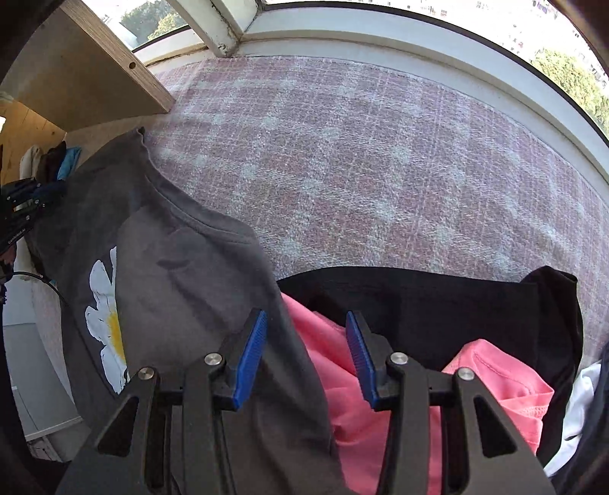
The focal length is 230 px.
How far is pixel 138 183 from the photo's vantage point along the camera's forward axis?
175mm

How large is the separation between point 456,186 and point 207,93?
231 millimetres

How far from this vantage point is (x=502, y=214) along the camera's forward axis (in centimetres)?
11.7

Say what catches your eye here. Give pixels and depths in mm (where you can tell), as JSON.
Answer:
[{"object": "pink garment", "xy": [506, 380]}, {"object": "black garment", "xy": [437, 300], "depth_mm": 120}, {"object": "window sill", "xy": [380, 34]}, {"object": "plaid cover", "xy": [362, 152], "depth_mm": 142}]

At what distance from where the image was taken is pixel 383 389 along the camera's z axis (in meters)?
0.064

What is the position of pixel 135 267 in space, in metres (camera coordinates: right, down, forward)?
(-0.138, 0.010, 0.156)

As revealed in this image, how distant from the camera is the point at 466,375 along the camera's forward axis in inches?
2.36

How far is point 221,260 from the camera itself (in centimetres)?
15.3

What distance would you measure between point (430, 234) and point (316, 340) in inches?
3.71

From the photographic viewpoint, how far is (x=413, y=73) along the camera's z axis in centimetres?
13.2

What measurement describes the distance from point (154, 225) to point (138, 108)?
6.74 inches

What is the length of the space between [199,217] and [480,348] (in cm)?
20.8

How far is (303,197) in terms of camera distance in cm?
15.0

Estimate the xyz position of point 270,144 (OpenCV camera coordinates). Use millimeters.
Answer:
(-25, -81, 158)

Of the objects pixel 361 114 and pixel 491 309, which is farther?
pixel 361 114

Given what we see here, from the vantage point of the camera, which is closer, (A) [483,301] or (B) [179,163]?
(A) [483,301]

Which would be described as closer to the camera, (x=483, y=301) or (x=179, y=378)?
(x=179, y=378)

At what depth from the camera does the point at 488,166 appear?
0.120m
